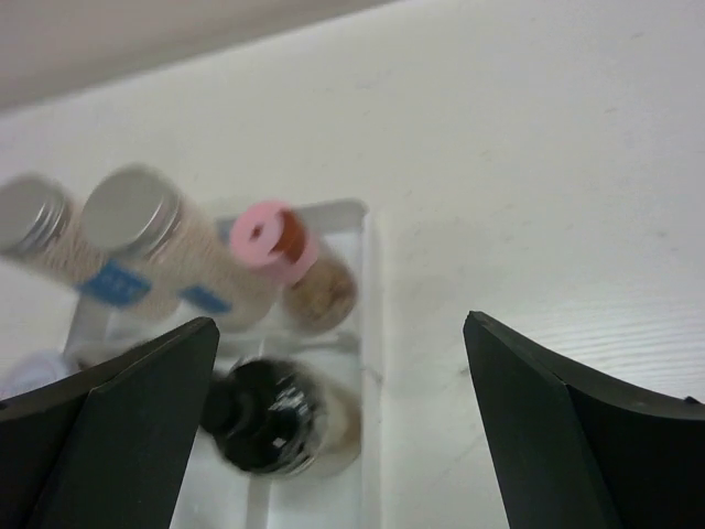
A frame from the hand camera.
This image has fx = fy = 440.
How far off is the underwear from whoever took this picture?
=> This photo doesn't show any underwear.
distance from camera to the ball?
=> I can't find the ball in this picture.
